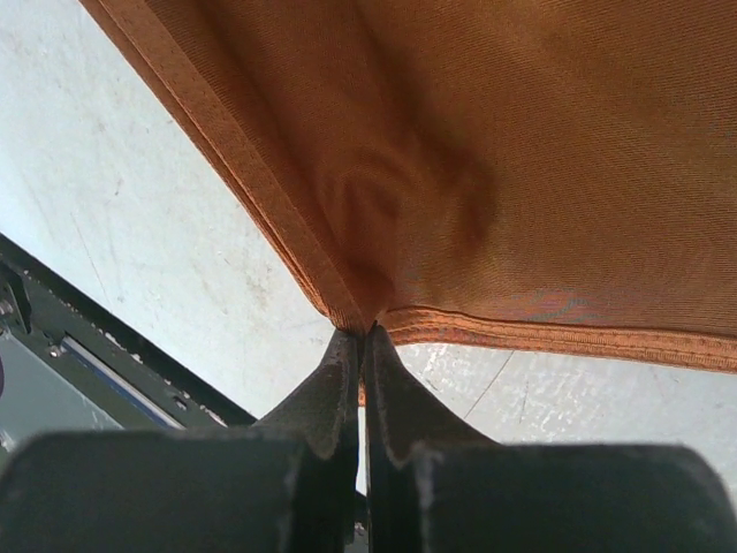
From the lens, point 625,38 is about 0.103 meters away.
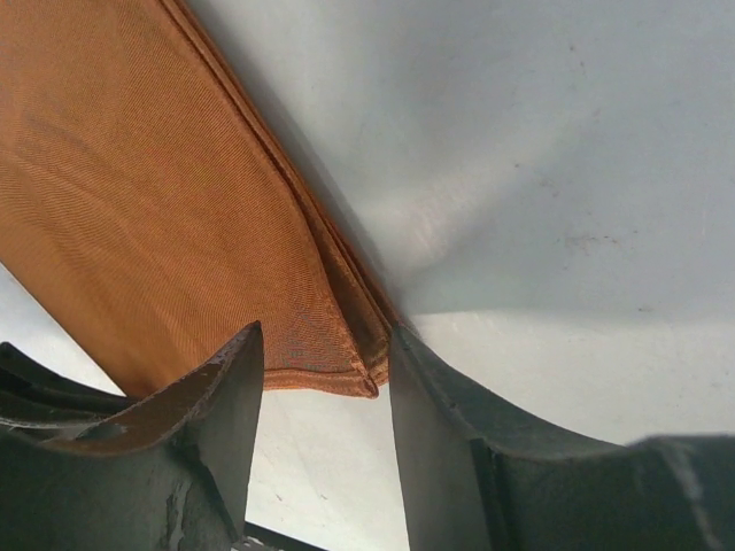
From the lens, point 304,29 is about 0.116 meters away.
